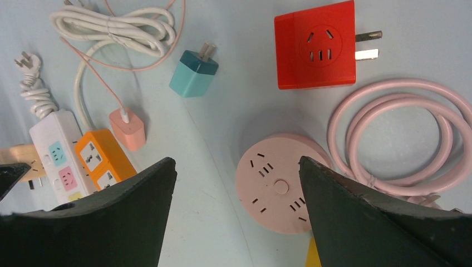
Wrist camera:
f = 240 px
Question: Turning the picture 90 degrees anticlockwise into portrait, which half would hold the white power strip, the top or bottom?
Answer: Bottom.

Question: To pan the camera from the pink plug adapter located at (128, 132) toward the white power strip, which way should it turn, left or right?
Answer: Left.

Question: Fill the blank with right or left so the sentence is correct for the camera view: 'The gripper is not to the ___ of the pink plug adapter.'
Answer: Left.

